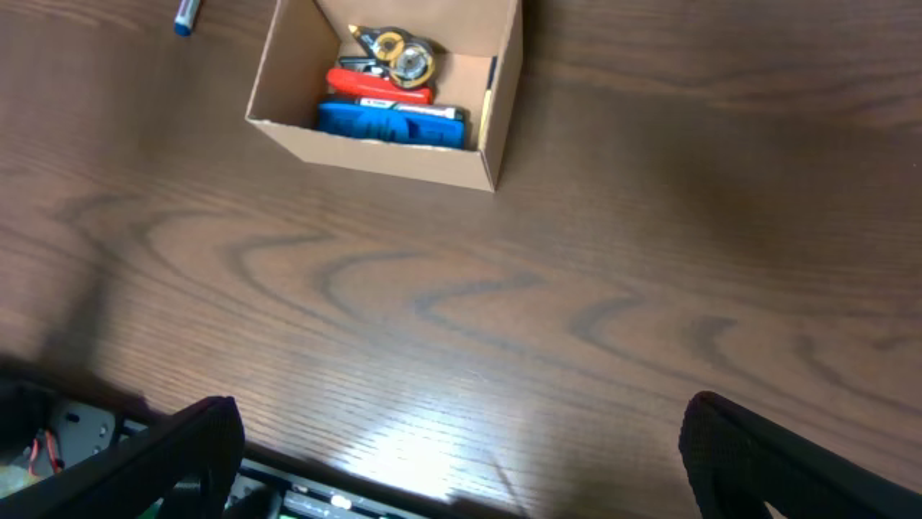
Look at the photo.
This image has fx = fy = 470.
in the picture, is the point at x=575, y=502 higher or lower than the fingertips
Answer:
lower
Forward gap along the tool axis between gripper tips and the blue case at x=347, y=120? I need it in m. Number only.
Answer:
0.371
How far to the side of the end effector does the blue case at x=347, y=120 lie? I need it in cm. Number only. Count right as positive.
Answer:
-10.3
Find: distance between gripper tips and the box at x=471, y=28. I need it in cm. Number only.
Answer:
39.2
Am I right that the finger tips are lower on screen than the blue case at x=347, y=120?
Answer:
yes
